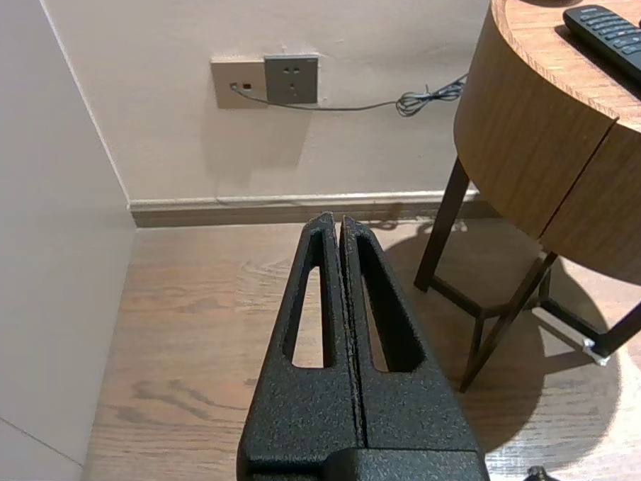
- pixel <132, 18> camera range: 72 cm.
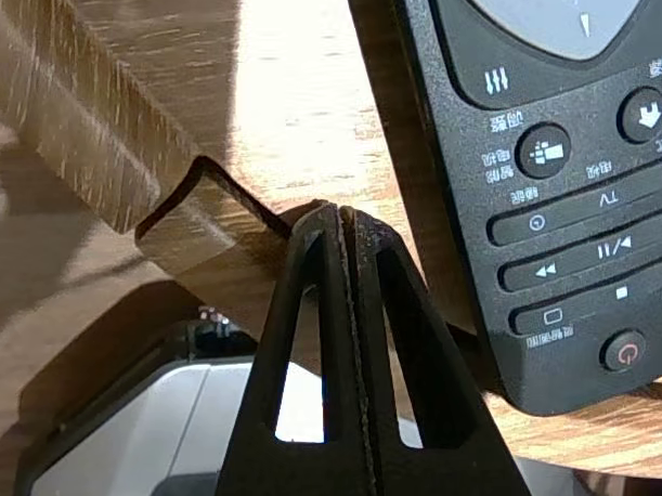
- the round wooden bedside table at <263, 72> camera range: 12 cm.
